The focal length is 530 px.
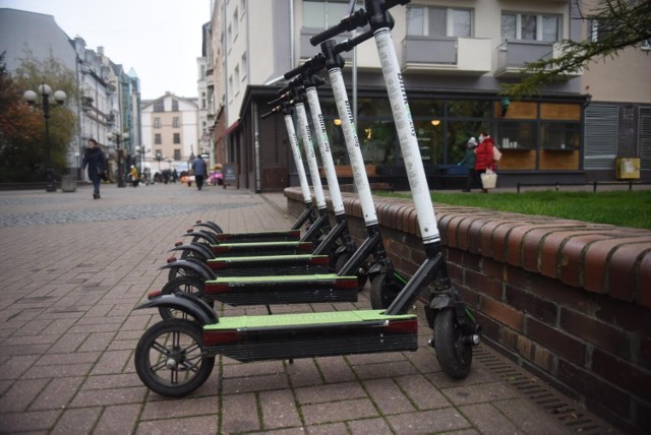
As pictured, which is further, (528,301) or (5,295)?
(5,295)

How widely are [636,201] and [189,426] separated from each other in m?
7.08

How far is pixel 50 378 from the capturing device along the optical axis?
9.42ft

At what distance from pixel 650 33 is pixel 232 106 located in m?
26.6

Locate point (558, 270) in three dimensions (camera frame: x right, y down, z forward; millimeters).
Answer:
(1063, 243, 2426)

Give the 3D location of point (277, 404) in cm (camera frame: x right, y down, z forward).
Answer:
(-23, 89, 254)

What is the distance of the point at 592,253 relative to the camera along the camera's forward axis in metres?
2.23

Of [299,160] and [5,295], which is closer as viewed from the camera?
[5,295]

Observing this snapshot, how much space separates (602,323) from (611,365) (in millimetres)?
172

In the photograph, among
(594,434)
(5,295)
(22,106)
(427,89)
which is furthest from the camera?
(22,106)

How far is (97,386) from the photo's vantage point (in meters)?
2.76

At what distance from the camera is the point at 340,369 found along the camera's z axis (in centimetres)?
297

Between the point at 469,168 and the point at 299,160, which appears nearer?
the point at 299,160

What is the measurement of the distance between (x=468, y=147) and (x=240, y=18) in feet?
44.5

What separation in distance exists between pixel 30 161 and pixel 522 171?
3178cm

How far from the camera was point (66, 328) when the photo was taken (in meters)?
3.75

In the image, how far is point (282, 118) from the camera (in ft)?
67.8

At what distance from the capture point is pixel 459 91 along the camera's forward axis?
21062 millimetres

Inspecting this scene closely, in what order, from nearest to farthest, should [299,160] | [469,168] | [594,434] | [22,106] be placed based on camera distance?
1. [594,434]
2. [299,160]
3. [469,168]
4. [22,106]

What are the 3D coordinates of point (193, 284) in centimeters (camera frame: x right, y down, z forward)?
(-92, 47, 372)

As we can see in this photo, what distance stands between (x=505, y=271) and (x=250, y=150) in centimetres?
2116

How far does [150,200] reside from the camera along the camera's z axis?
1886 cm

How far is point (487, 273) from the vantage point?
3.13 m
